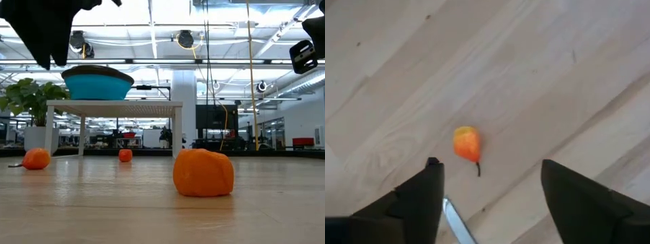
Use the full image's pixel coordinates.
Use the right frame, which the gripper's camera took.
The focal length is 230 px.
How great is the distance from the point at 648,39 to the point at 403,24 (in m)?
0.243

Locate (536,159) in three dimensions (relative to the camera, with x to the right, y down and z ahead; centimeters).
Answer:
(4.9, 3.8, 24.0)

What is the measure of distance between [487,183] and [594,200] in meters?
0.182

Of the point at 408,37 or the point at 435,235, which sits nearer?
the point at 435,235

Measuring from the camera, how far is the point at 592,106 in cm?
23.4

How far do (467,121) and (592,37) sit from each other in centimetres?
14.6

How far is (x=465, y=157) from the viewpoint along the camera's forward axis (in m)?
0.231

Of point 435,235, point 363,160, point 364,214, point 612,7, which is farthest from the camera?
point 363,160

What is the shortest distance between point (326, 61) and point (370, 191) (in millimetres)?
159

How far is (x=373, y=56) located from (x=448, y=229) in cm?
20.7

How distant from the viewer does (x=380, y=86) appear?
0.824 feet

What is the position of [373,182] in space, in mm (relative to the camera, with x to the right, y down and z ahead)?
(-131, 69, 255)

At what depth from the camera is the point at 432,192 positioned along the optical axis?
0.270ft

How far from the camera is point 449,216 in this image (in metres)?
0.248

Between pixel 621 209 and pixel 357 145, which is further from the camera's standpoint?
pixel 357 145

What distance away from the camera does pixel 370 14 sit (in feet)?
0.819

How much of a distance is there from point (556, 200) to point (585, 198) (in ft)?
0.066

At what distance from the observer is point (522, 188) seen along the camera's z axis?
0.242m

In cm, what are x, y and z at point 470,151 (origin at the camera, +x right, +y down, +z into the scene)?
(-1.7, 2.9, 22.5)

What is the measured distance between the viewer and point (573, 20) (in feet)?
0.764

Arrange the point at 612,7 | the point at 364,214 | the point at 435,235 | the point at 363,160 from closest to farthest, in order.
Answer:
the point at 364,214 < the point at 435,235 < the point at 612,7 < the point at 363,160

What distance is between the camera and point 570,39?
234 mm

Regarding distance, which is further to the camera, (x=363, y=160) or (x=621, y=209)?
(x=363, y=160)
